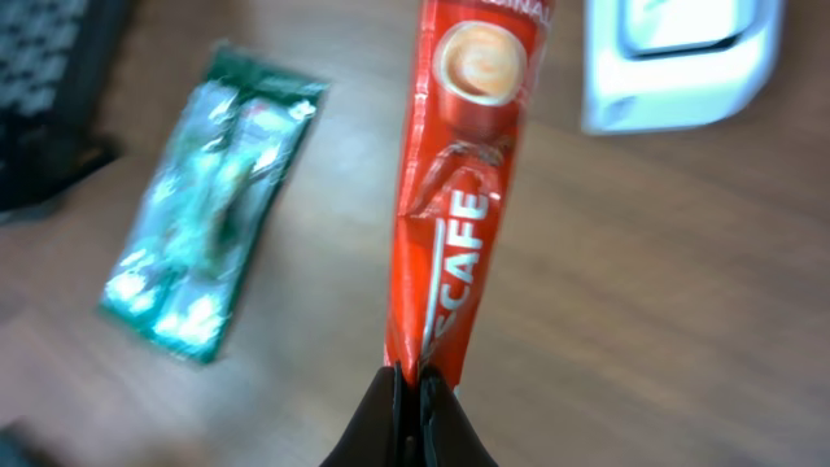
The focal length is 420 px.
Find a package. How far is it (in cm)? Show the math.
Pixel: (171, 291)
Edges: (152, 341), (266, 65)
Apparent span = √((266 − 152)² + (341 − 65)²) = 299 px
True span ≈ 29.3 cm
Distance from the camera = focal length × true span ÷ apparent span = 420 × 29.3 ÷ 299 = 41.2 cm
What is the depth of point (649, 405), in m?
0.286
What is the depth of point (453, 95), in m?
0.081
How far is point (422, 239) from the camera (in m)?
0.086
